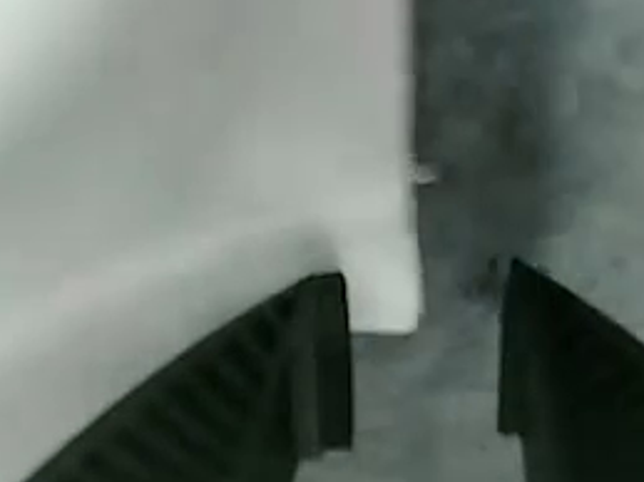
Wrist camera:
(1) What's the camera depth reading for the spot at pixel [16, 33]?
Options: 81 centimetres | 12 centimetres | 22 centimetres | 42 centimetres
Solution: 12 centimetres
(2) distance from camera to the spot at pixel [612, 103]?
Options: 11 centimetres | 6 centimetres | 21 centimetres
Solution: 11 centimetres
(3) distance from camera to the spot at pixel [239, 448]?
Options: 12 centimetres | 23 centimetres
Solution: 12 centimetres
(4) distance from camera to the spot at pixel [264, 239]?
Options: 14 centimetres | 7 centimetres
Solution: 14 centimetres
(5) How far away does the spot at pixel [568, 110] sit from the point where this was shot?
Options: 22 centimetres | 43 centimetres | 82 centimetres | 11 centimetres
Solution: 11 centimetres
